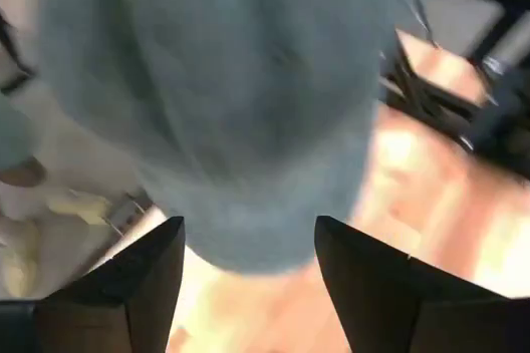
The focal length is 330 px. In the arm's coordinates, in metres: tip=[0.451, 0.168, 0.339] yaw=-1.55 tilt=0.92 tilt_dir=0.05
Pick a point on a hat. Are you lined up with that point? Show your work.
Hat: pixel (218, 122)
Spot straight below the gripper: (243, 335)
Error right in the picture: about -0.011 m
Error up in the picture: about 0.026 m
Picture right, in the arm's axes = (cos(yaw), sin(yaw)) = (cos(-1.55), sin(-1.55)) = (0.021, -1.000)
Picture up, in the arm's axes = (-sin(yaw), cos(yaw)) = (1.000, 0.021)
Move = error right * picture right + error up * picture up = -0.011 * (0.021, -1.000) + 0.026 * (1.000, 0.021) = (0.026, 0.012) m
New position = tip + move = (0.451, 0.168) + (0.026, 0.012) = (0.477, 0.180) m
Length of the move = sqrt(0.026^2 + 0.012^2) = 0.029 m
Lined up (within 0.02 m)? 0.029 >= 0.02, so no
